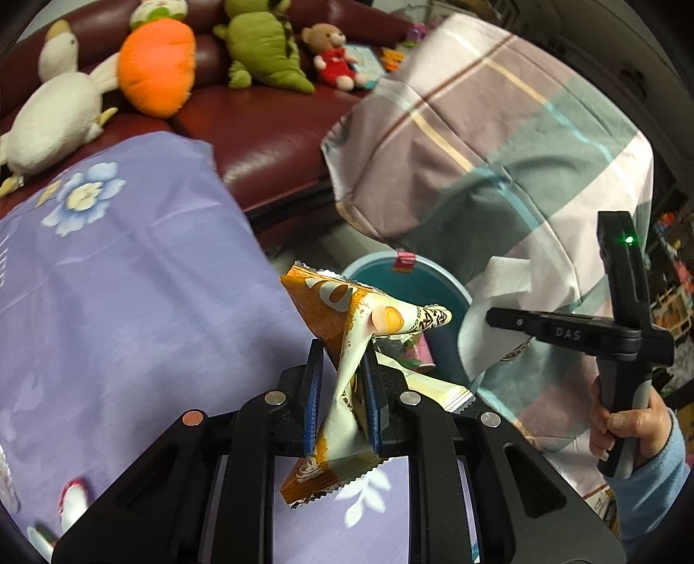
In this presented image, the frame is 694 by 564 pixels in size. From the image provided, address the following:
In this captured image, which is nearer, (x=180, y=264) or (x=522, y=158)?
(x=180, y=264)

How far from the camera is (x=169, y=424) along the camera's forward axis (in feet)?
0.465

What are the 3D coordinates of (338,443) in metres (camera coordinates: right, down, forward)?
(0.000, 0.055, 0.079)

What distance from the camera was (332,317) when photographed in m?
0.110

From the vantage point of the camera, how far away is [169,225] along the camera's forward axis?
22.8 cm

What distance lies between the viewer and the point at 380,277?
40.0 centimetres

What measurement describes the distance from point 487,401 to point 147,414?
0.478 metres

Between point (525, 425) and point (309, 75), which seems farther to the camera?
point (309, 75)

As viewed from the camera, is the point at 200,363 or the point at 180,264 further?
the point at 180,264

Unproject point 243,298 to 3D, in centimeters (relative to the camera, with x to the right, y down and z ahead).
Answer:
(-8.1, 1.4, 21.4)

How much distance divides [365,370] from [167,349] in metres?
0.164

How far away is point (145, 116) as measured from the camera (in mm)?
467

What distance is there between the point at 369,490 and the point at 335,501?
1.07 inches

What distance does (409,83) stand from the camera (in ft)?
1.134

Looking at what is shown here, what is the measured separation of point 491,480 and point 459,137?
0.450m

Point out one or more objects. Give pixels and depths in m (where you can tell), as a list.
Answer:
- white paper towel (474,341)
- teal bin (417,282): 0.414 m
- purple flowered cloth (130,282): 0.185 m

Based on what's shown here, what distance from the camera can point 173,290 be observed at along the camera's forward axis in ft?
0.642

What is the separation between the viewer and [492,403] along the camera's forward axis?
378mm
